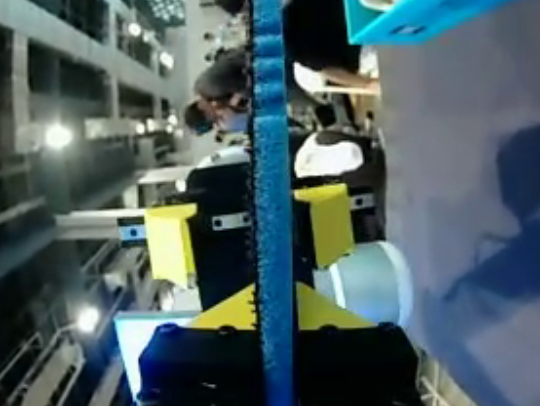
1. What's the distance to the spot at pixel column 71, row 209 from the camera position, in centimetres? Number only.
747.7
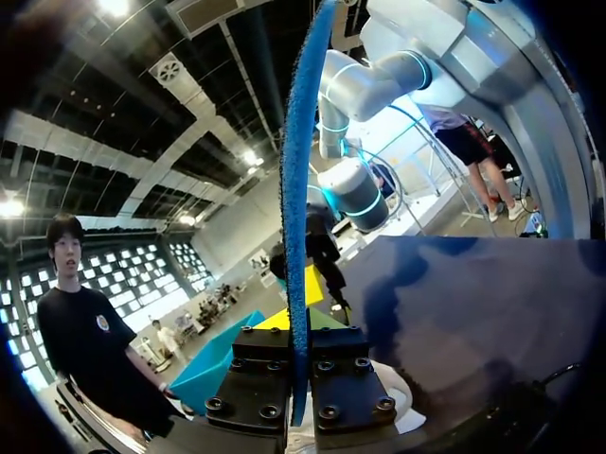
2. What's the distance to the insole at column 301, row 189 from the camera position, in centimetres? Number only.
6.1
